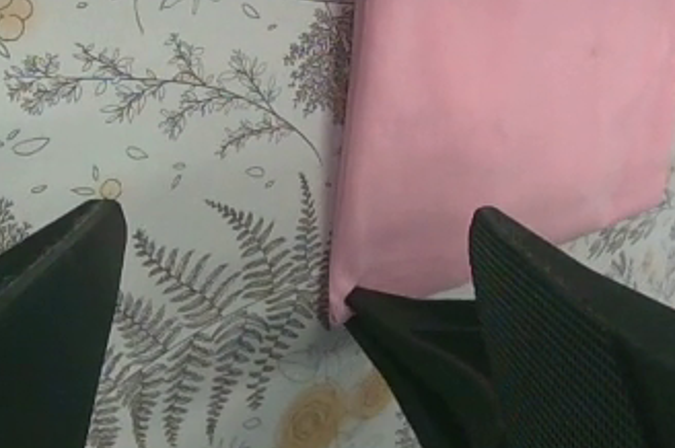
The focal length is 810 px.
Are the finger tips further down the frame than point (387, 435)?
No.
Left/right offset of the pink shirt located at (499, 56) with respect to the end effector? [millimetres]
The left/right displacement of the pink shirt located at (499, 56) relative to the tool tip is 88mm to the right.
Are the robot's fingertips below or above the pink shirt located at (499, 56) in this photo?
In the photo, the robot's fingertips are below the pink shirt located at (499, 56).
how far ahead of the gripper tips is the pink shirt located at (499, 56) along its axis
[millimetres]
The forward distance from the fingertips along the tool axis to the pink shirt located at (499, 56) is 165mm.
